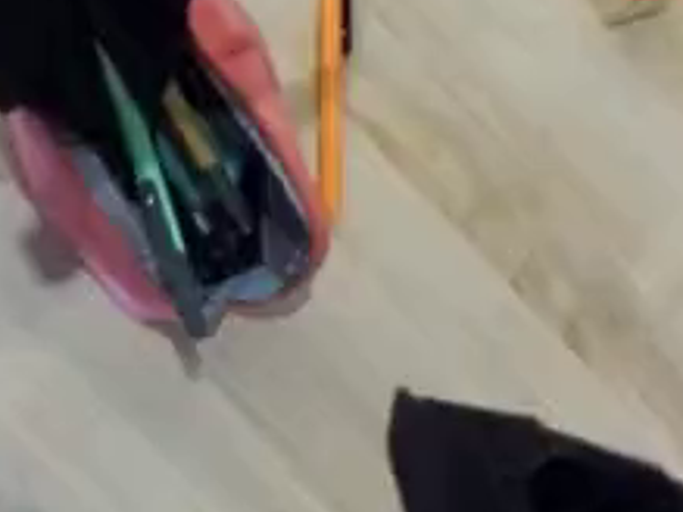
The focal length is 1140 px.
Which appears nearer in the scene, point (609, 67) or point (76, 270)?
point (76, 270)

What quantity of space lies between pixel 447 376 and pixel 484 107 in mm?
132

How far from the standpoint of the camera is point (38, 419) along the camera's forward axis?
493 mm

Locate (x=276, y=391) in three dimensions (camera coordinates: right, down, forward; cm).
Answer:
(-3.0, 6.2, 52.4)

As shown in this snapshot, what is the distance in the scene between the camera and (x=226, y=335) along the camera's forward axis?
1.715 feet

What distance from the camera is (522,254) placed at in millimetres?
568

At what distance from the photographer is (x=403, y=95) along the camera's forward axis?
570mm

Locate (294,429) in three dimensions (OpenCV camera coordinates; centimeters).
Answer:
(-2.1, 7.9, 52.2)

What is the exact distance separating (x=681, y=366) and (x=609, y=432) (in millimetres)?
48

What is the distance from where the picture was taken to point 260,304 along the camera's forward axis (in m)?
0.512

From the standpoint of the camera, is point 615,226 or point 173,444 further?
point 615,226

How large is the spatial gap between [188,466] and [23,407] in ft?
0.260

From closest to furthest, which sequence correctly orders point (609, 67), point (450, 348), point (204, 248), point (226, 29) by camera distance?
point (226, 29)
point (204, 248)
point (450, 348)
point (609, 67)

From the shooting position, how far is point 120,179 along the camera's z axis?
1.499ft

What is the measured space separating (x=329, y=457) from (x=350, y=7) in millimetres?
214

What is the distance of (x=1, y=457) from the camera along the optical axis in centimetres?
48.5

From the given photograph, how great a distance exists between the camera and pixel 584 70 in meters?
0.597

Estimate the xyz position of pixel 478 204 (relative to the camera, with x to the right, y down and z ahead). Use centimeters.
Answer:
(6.3, -2.4, 56.8)

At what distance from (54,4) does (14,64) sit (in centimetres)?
2.4

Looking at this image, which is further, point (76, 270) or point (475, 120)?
point (475, 120)

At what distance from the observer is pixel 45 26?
0.386 m

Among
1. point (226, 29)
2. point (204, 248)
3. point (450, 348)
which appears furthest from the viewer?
point (450, 348)

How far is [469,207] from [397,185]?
3.6 cm
